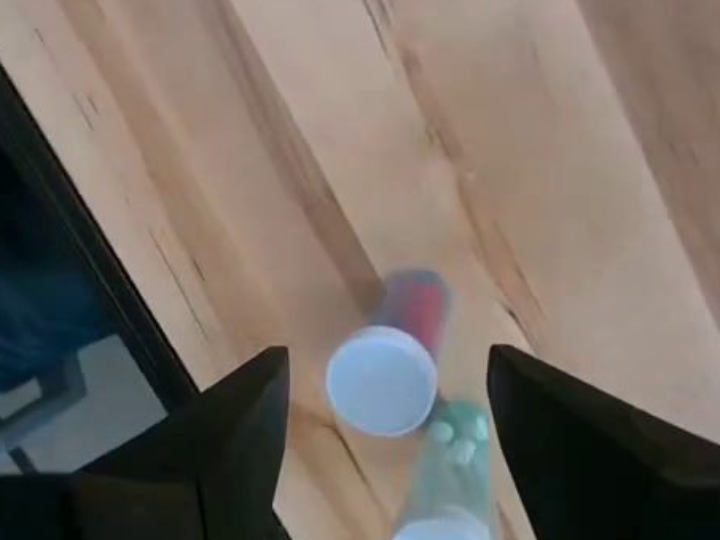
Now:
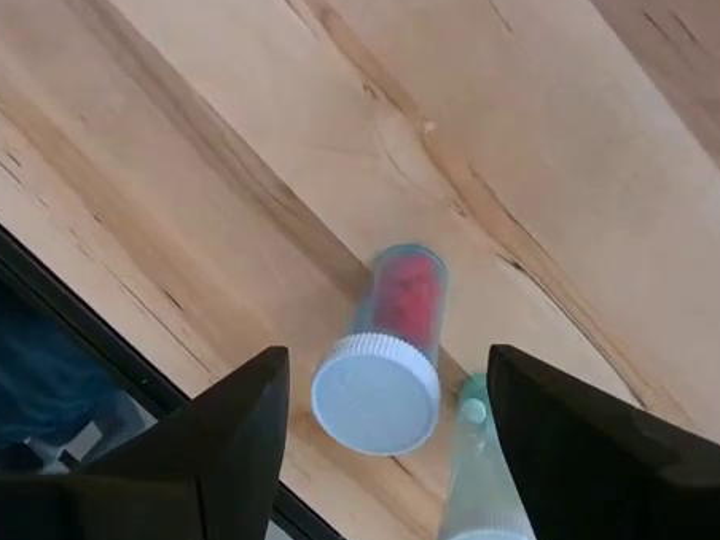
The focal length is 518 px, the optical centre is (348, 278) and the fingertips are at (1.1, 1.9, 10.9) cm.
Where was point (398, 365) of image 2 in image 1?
[409, 356]
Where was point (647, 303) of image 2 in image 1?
[612, 370]
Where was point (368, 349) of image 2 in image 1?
[385, 339]
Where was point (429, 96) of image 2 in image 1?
[477, 151]
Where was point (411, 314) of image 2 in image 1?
[418, 326]
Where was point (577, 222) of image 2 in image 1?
[573, 290]
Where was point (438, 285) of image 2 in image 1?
[443, 311]
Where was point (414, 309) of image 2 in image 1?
[421, 323]
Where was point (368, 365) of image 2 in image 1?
[383, 352]
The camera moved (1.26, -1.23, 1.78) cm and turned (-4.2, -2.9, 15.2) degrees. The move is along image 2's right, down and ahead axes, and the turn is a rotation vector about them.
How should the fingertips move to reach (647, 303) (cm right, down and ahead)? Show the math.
Match in image 1: (612, 370)
Lens distortion: small
Without the rotation = (612, 370) rotated by (4.2, 2.9, -15.2) degrees = (655, 256)
Shift in y = 256 − 303 = -47 px
Pixels from centre = 256 − 278 = -22 px
Depth = (focal length × move down − pixels from centre × move ahead) ÷ shift = (518 × (-1.23) − (-22) × 1.78) ÷ (-47) = (-637.14 − (-39.16)) ÷ (-47) = -597.98 ÷ (-47) = 12.7 cm
Right of the camera = (x − centre x) × depth ÷ focal length = (647 − 348) × 12.7 ÷ 518 = 7.3 cm
Down from the camera = (y − centre y) × depth ÷ focal length = (303 − 278) × 12.7 ÷ 518 = 0.6 cm
Offset = (right, down, depth) − fingertips = (7.3, 0.6, 12.7) − (1.1, 1.9, 10.9) = (6.2, -1.3, 1.8) cm
Between the fingers? no
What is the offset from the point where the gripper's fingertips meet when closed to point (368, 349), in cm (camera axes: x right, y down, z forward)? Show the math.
Match in image 1: (385, 339)
Lens distortion: small
Without the rotation = (385, 339) rotated by (4.2, 2.9, -15.2) degrees = (421, 286)
Shift in y = 286 − 349 = -63 px
Pixels from centre = 286 − 278 = 8 px
Depth = (focal length × move down − pixels from centre × move ahead) ÷ shift = (518 × (-1.23) − 8 × 1.78) ÷ (-63) = (-637.14 − 14.24) ÷ (-63) = -651.38 ÷ (-63) = 10.3 cm
Right of the camera = (x − centre x) × depth ÷ focal length = (368 − 348) × 10.3 ÷ 518 = 0.4 cm
Down from the camera = (y − centre y) × depth ÷ focal length = (349 − 278) × 10.3 ÷ 518 = 1.4 cm
Offset = (right, down, depth) − fingertips = (0.4, 1.4, 10.3) − (1.1, 1.9, 10.9) = (-0.7, -0.5, -0.6) cm
Between the fingers? yes
